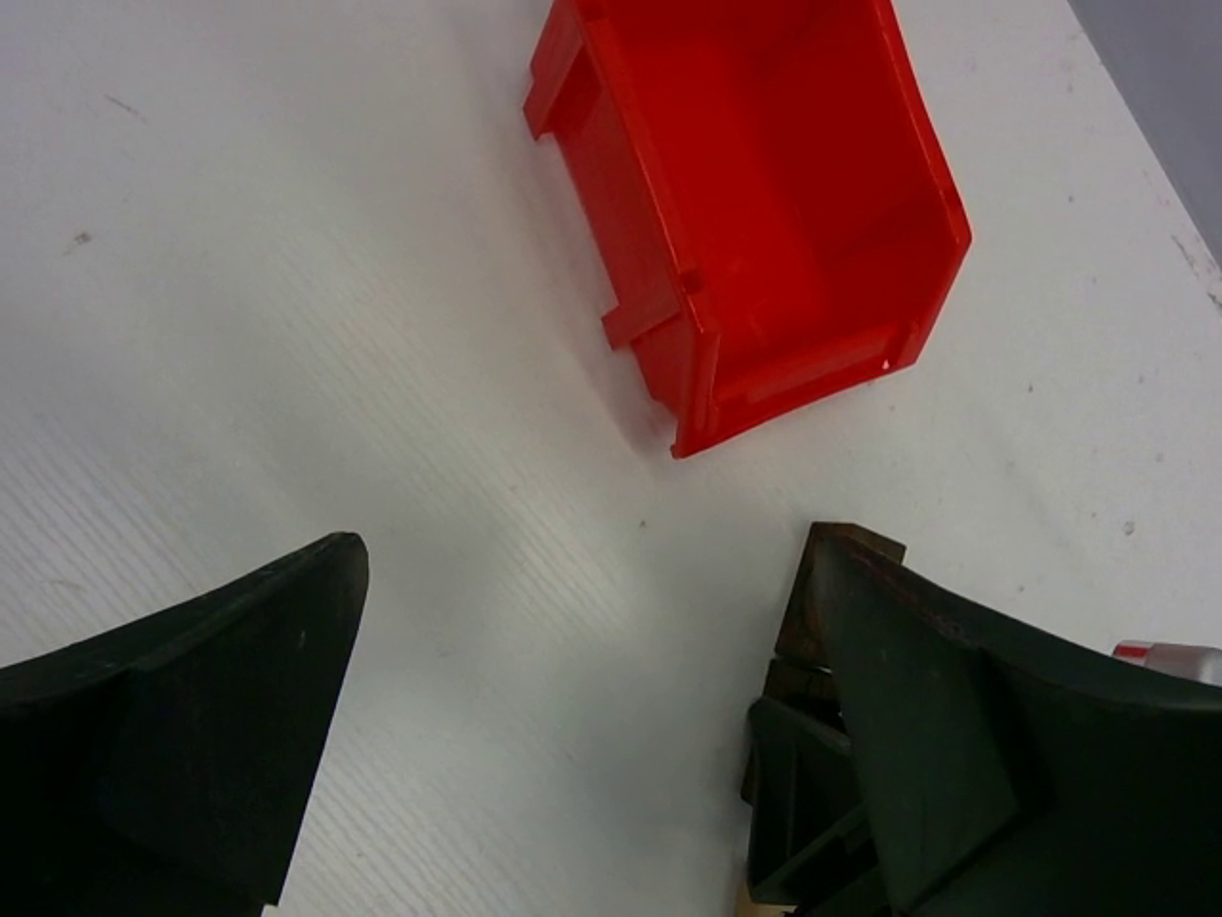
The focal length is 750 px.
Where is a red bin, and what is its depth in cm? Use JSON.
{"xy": [753, 153], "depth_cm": 33.1}
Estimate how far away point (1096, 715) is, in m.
0.06
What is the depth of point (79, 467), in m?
0.24
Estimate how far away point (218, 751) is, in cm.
9.7
